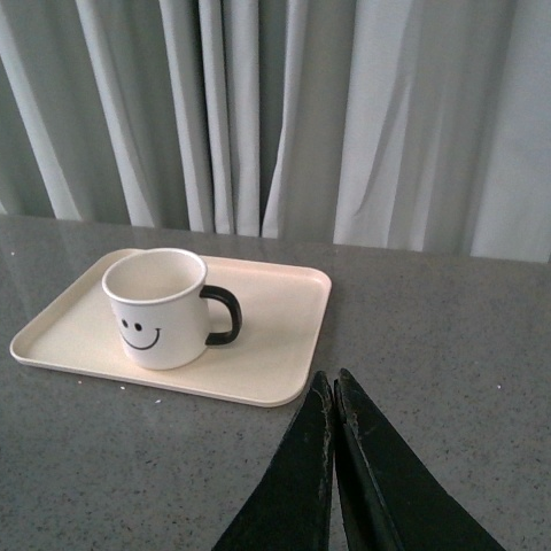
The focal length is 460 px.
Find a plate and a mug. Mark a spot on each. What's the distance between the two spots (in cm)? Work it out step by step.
Plate: pixel (261, 370), depth ≈ 44.4 cm
Mug: pixel (155, 287), depth ≈ 47.7 cm
Offset in the image plane ≈ 13.8 cm
Depth offset = 47.7 - 44.4 = 3.3 cm
Distance = sqrt(offset in the image plane^2 + depth offset^2) = sqrt(13.8^2 + 3.3^2) = 14.2 cm
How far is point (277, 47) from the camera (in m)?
0.531
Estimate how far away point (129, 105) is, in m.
0.612
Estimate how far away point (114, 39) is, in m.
0.565
